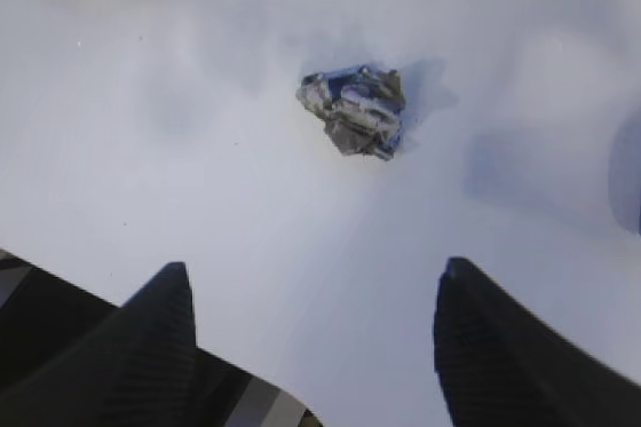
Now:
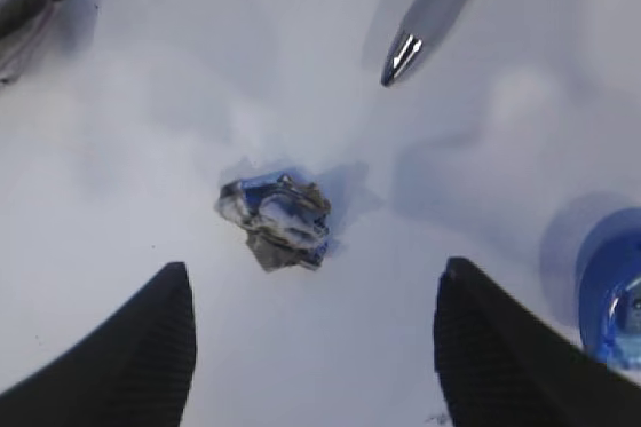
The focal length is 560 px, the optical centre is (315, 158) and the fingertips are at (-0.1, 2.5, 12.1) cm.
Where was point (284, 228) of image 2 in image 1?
[364, 109]
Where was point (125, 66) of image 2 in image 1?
out of view
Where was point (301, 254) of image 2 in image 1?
[376, 143]
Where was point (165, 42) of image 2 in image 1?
out of view
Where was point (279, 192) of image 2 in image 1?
[359, 83]
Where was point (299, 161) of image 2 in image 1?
[378, 56]
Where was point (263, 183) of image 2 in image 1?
[344, 74]
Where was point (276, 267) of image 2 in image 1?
[353, 150]
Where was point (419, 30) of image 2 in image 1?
out of view
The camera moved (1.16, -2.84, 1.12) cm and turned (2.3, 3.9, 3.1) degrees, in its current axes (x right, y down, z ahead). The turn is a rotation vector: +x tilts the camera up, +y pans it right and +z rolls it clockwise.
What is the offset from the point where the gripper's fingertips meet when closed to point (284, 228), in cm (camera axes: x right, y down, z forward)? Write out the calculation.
Same point in image 1: (364, 109)
Lens distortion: small
Without the rotation = (364, 109) rotated by (-2.3, -3.9, -3.1) degrees = (324, 130)
Parallax in y = 130 − 228 = -98 px
Pixels from centre = 130 − 158 = -28 px
Depth = (focal length × move down − pixels from centre × move ahead) ÷ parallax = (560 × (-2.84) − (-28) × 1.12) ÷ (-98) = (-1590.4 − (-31.36)) ÷ (-98) = -1559.04 ÷ (-98) = 15.9 cm
Right of the camera = (x − centre x) × depth ÷ focal length = (284 − 315) × 15.9 ÷ 560 = -0.9 cm
Down from the camera = (y − centre y) × depth ÷ focal length = (228 − 158) × 15.9 ÷ 560 = 2.0 cm
From the fingertips = (right, down, depth) − fingertips = (-0.9, 2.0, 15.9) − (-0.1, 2.5, 12.1) = (-0.8, -0.5, 3.8) cm
Between the fingers? no
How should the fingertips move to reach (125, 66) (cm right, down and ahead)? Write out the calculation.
Same point in image 1: out of view, so can't triangulate
Estimated depth ≈ 17.8 cm
Right of the camera = (x − centre x) × depth ÷ focal length = (125 − 315) × 17.8 ÷ 560 = -6.0 cm
Down from the camera = (y − centre y) × depth ÷ focal length = (66 − 158) × 17.8 ÷ 560 = -2.9 cm
From the fingertips = (right, down, depth) − fingertips = (-6.0, -2.9, 17.8) − (-0.1, 2.5, 12.1) = (-5.9, -5.4, 5.7) cm
Between the fingers? no
